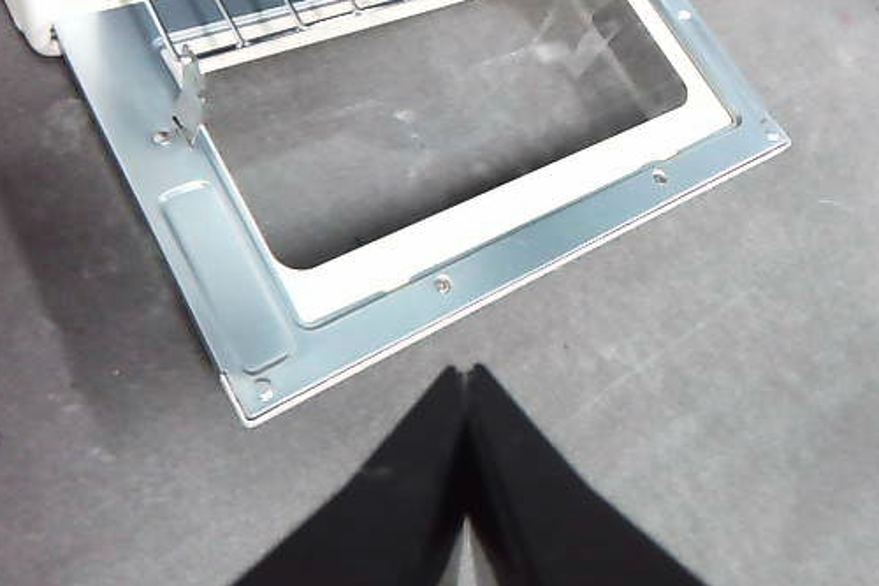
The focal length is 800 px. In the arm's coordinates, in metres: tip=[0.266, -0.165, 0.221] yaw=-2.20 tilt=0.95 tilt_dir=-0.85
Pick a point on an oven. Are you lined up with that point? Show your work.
Oven: at (380, 92)
Spot straight below the gripper: (304, 560)
Offset right in the picture ≈ 0.012 m
Offset up in the picture ≈ 0.203 m
Picture right, in the arm's axes = (cos(yaw), sin(yaw)) = (cos(-2.20), sin(-2.20)) = (-0.589, -0.808)
Picture up, in the arm's axes = (-sin(yaw), cos(yaw)) = (0.808, -0.589)
Move = offset right × picture right + offset up × picture up = 0.012 × (-0.589, -0.808) + 0.203 × (0.808, -0.589) = (0.157, -0.129) m
Goal = tip + move = (0.266, -0.165) + (0.157, -0.129) = (0.423, -0.294) m
Distance to move = √(0.157² + (-0.129)²) = 0.203 m
Lined up (within 0.02 m)? 0.203 ≥ 0.02, so no
